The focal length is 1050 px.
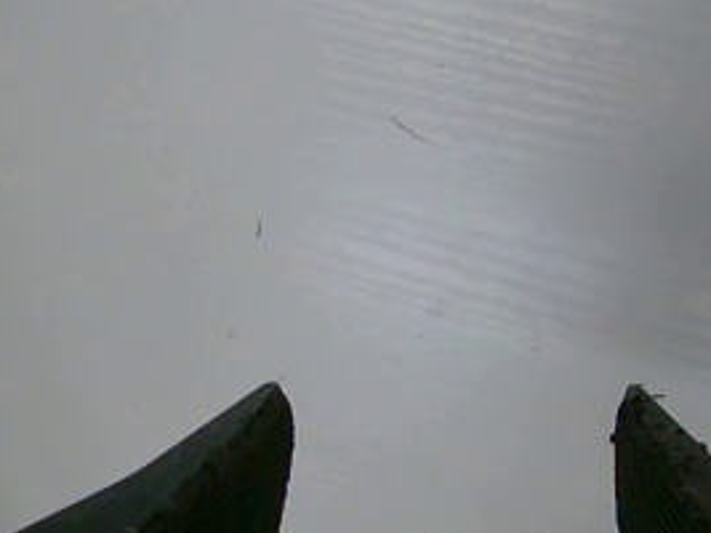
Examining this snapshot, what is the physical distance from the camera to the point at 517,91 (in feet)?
0.861

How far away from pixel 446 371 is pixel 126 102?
11.9 centimetres

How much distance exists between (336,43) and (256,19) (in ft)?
0.076

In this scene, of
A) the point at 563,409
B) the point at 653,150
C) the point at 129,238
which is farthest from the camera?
the point at 129,238

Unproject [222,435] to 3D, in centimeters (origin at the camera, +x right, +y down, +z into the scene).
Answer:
(-1.5, 2.0, 12.4)

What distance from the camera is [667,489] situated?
0.100 m

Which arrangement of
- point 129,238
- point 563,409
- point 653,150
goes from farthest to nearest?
point 129,238
point 563,409
point 653,150

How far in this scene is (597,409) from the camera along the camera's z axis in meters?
0.287

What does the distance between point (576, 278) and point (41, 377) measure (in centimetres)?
18.6

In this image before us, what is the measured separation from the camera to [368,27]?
27.1 cm

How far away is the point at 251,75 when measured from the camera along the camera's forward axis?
28.9 cm

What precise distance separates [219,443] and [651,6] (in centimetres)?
16.9

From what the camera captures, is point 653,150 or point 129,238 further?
point 129,238

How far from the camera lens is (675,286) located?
265mm

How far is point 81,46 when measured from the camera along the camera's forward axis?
306 mm

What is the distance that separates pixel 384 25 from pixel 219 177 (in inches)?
2.69

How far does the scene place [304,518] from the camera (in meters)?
0.341

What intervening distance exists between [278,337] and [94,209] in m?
0.067

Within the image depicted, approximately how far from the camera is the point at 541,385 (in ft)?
0.954

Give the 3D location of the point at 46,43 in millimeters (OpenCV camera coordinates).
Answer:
(-87, -63, 310)

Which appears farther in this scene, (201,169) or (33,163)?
(33,163)

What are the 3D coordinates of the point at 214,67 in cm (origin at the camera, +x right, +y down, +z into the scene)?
(-3.7, -5.4, 29.2)
